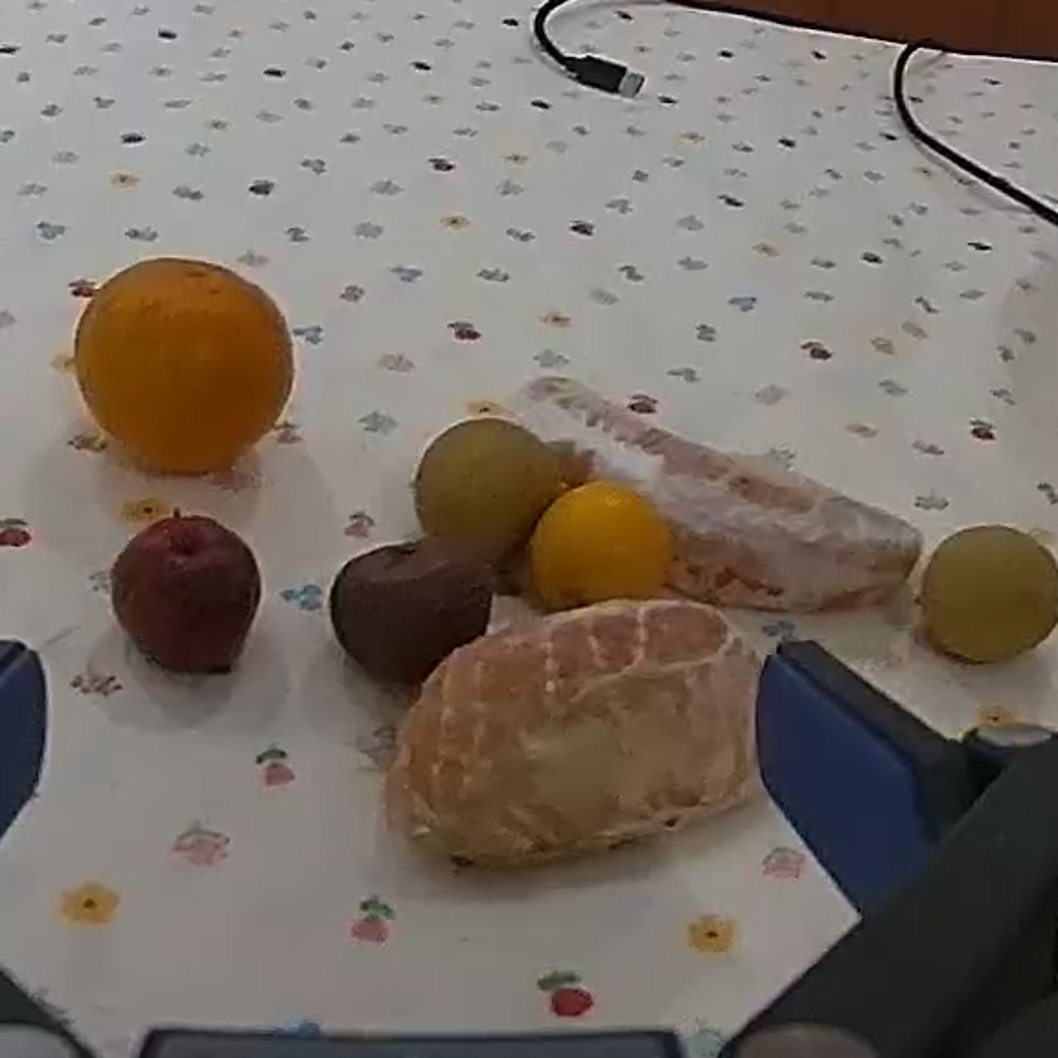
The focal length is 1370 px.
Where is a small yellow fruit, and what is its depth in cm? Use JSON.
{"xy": [602, 541], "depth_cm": 23.3}
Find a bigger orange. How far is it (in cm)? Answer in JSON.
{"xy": [183, 350], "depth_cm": 24.4}
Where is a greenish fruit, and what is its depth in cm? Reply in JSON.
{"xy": [990, 584], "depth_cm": 23.6}
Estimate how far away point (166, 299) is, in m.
0.25
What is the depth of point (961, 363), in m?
0.34
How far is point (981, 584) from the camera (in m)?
0.24
